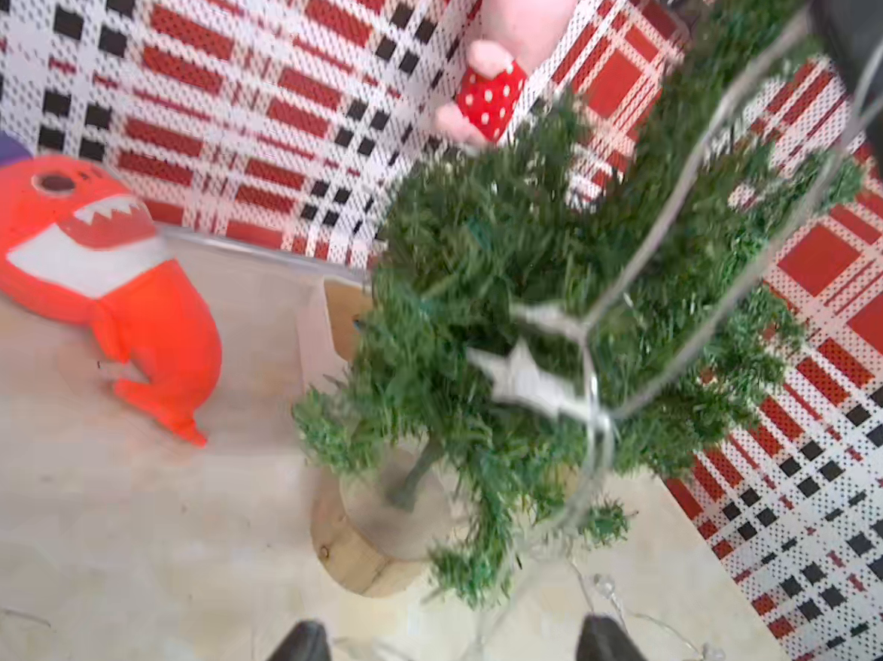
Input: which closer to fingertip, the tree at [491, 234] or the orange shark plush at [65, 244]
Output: It's the tree that's closer.
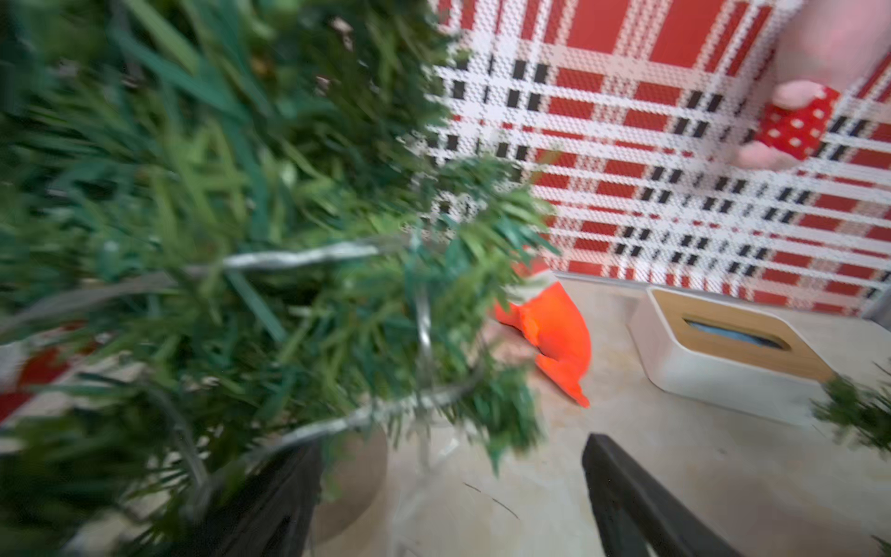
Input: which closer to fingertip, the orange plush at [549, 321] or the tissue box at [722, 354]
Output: It's the orange plush that's closer.
